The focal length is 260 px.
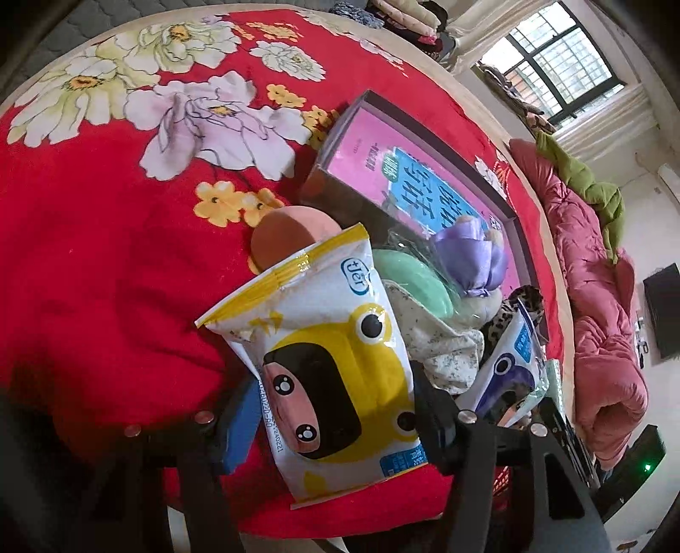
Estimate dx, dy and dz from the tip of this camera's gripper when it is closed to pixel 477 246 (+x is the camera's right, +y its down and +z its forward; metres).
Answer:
(0.082, -0.064, 0.003)

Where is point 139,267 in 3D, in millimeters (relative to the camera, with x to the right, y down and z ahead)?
(-95, -14, 98)

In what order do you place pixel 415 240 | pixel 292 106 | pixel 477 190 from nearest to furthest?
1. pixel 415 240
2. pixel 292 106
3. pixel 477 190

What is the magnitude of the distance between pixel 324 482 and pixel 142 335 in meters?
0.107

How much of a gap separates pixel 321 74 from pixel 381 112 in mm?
94

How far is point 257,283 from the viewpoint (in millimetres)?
99

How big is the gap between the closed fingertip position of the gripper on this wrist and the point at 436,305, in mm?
62

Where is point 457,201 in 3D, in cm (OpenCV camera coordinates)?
(14.8, -11.8, 28.2)

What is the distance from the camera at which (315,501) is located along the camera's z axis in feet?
0.321

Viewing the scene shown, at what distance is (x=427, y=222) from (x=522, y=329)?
0.132 metres

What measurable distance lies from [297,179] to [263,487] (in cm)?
18.4

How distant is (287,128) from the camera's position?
0.177 meters

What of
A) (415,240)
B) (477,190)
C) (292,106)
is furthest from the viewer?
(477,190)

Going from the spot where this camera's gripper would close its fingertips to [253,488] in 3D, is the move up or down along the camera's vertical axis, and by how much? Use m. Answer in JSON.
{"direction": "down", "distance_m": 0.057}

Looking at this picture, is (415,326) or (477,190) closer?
(415,326)

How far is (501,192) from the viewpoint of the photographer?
424mm

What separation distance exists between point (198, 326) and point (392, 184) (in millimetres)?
201

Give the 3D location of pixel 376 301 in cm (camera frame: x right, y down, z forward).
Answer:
(1.5, 0.2, 9.9)

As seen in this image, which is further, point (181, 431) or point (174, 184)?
point (174, 184)

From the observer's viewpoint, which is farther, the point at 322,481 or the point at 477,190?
the point at 477,190

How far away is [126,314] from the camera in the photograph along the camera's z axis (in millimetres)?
91

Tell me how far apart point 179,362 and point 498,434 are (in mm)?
128

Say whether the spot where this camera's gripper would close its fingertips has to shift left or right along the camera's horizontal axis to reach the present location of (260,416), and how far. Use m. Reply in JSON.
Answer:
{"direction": "left", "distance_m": 0.032}

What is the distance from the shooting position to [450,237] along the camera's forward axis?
14.0 centimetres

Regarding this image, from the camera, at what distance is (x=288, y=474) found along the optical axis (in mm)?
100

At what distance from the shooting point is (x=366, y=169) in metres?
0.208

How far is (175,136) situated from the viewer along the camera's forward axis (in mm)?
120
